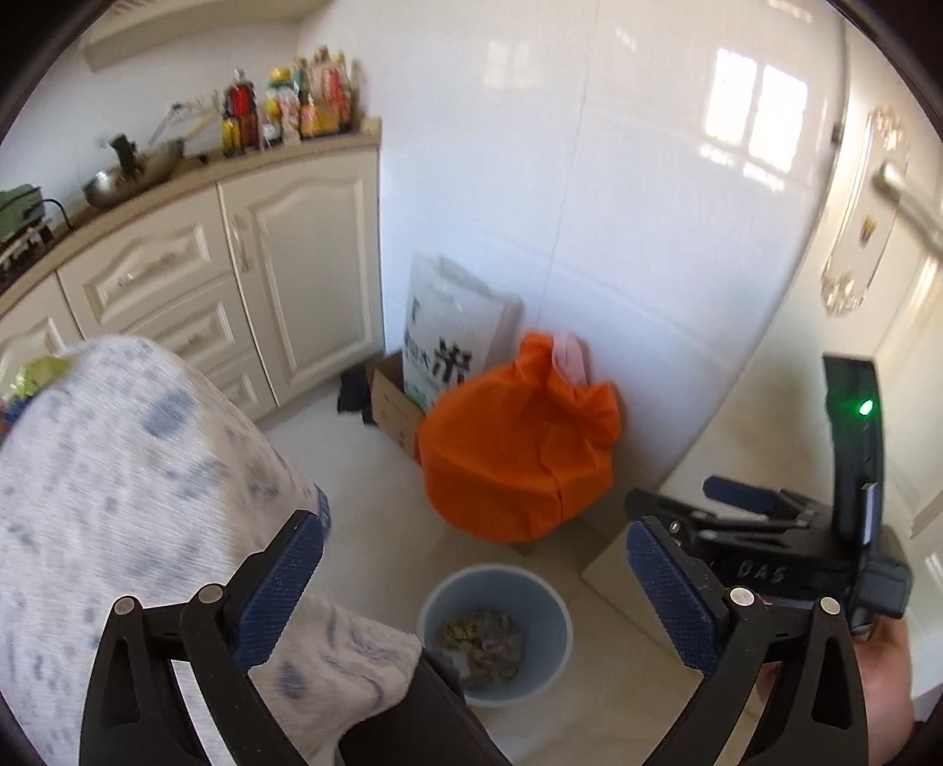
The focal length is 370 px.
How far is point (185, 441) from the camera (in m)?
0.17
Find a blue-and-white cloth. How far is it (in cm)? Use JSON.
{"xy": [188, 488], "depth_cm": 14.5}
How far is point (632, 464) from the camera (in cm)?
70.3
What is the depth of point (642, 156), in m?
0.39
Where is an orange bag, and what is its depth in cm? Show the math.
Position in the image: (515, 448)
Edges: (436, 508), (609, 383)
Size in pixels = sqrt((609 - 436)^2 + (508 - 383)^2) = 213 px
Physical size ≈ 37.9 cm
Distance = focal length * physical size / size in pixels = 370 * 37.9 / 213 = 65.8 cm
